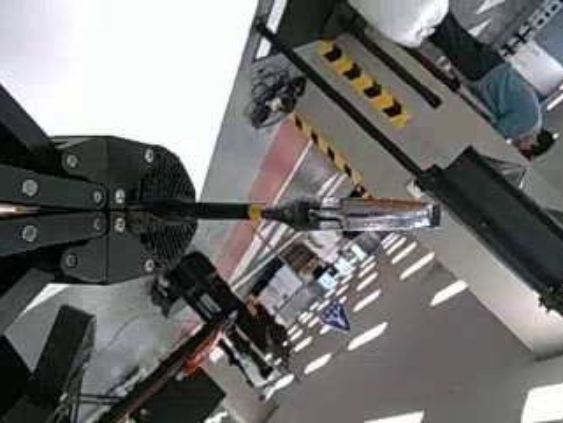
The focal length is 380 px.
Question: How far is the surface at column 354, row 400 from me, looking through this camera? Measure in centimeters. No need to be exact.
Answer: That's 477 centimeters.

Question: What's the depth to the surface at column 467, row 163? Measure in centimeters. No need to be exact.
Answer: 168 centimeters, roughly.

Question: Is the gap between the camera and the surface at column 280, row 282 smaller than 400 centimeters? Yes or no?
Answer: No.

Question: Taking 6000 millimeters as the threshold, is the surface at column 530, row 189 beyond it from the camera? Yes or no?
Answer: No.

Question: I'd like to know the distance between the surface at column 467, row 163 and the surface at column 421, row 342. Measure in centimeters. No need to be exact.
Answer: Somewhere around 356 centimeters.

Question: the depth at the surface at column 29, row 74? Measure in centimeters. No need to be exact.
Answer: About 39 centimeters from the camera.

